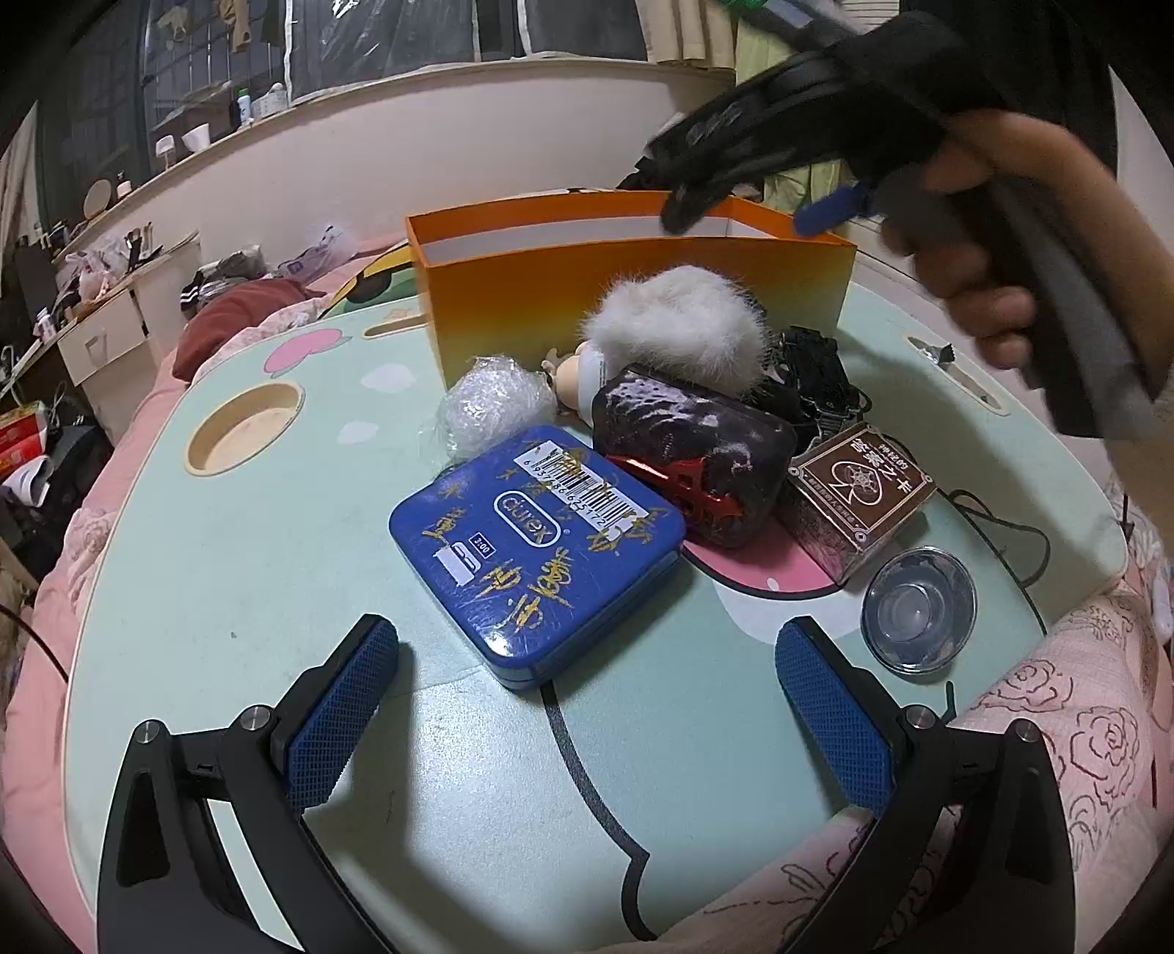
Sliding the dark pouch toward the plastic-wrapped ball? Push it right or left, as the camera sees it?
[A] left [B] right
A
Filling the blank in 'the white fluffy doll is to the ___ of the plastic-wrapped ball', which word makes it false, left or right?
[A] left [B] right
A
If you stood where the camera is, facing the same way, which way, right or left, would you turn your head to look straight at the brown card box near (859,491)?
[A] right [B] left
A
